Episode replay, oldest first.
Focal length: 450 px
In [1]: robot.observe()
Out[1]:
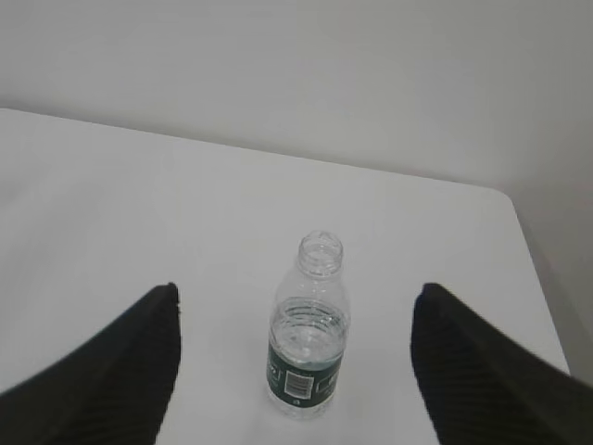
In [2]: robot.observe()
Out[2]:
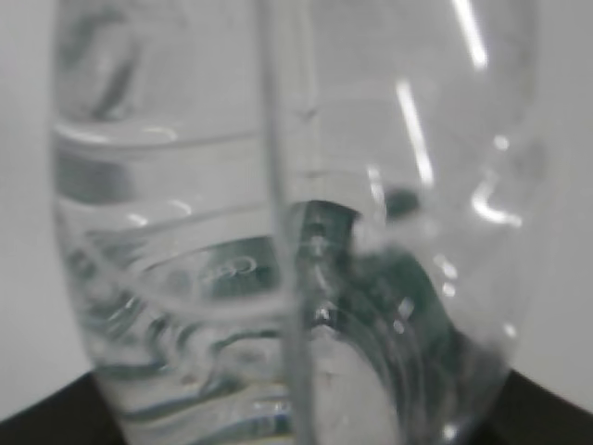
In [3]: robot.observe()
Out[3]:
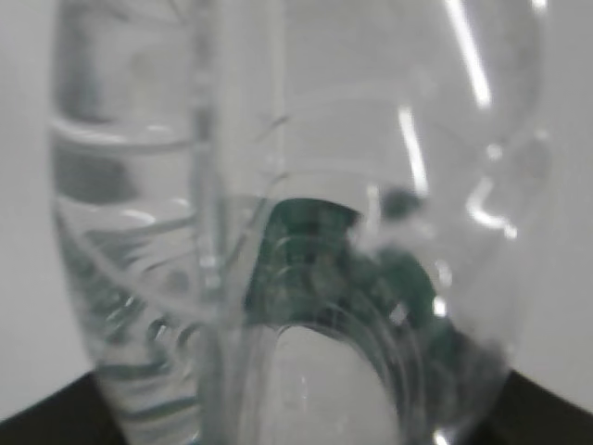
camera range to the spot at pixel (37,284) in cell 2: 29.9 cm
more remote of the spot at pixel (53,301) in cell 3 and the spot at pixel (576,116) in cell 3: the spot at pixel (53,301) in cell 3
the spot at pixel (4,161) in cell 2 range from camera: 27.4 cm
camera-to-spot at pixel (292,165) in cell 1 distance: 69.1 cm
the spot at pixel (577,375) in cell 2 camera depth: 26.7 cm
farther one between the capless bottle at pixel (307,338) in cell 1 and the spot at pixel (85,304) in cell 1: the spot at pixel (85,304) in cell 1
